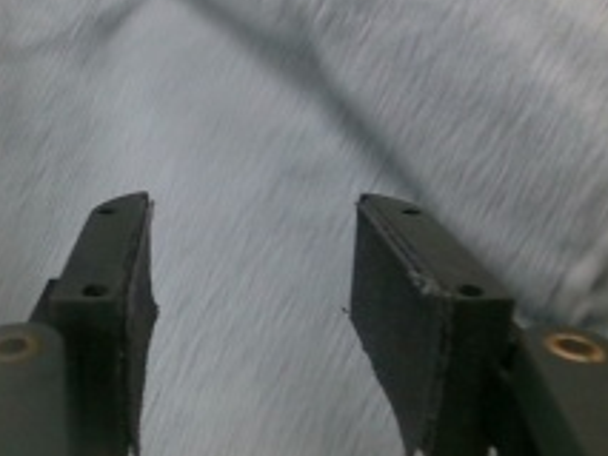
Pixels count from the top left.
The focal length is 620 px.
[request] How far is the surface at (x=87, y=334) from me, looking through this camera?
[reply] ~7.0 centimetres
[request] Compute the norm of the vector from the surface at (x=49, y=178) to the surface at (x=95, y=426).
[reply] ~15.7 centimetres
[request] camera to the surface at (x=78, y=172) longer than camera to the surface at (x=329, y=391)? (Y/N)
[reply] Y
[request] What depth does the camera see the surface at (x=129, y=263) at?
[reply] ~7.9 centimetres
